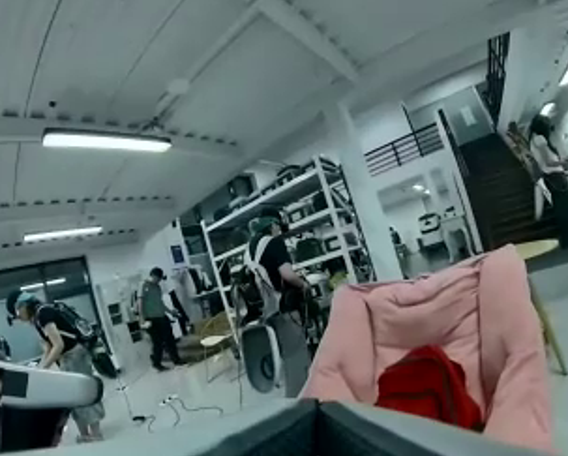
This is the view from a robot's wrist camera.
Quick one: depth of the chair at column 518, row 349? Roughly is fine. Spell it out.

Forty-six centimetres

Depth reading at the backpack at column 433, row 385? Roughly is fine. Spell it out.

Fifty-four centimetres

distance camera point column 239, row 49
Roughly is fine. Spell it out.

Two hundred thirty centimetres

